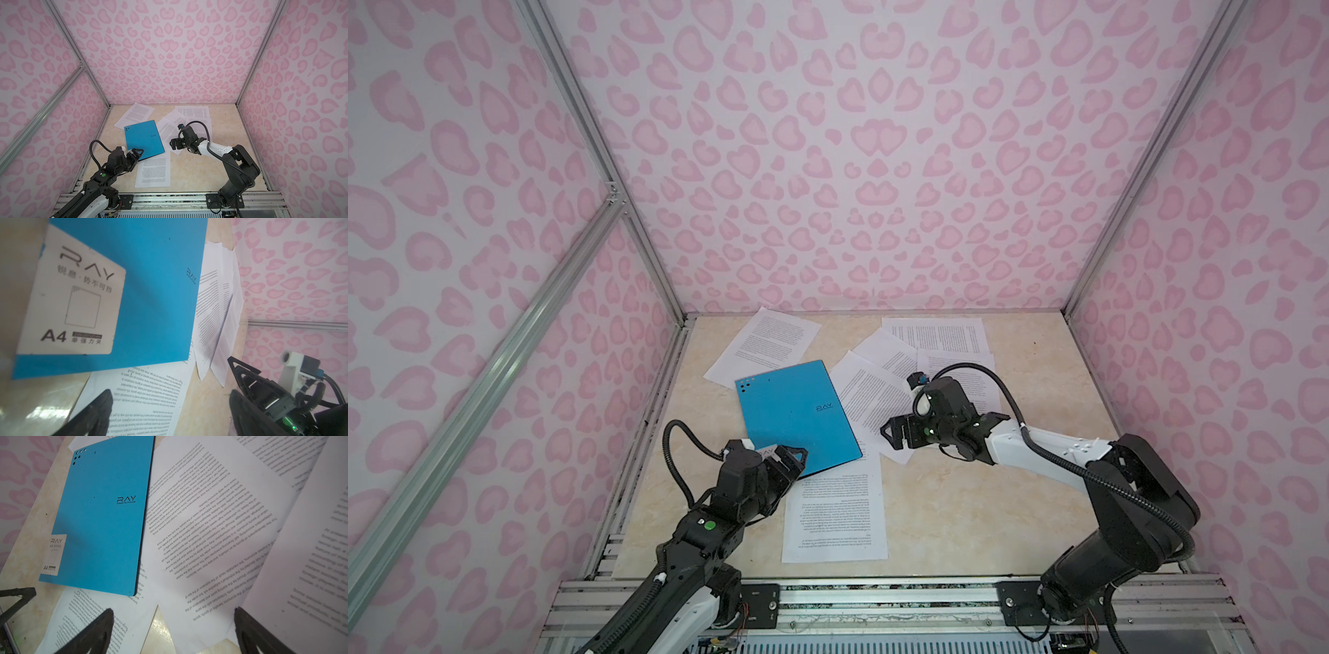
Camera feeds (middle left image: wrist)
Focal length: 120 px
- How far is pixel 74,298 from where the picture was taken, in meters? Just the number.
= 0.093
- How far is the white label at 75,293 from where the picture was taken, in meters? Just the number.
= 0.094
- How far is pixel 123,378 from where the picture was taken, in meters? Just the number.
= 0.148
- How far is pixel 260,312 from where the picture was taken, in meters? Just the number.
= 0.756
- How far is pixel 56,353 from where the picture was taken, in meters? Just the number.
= 0.089
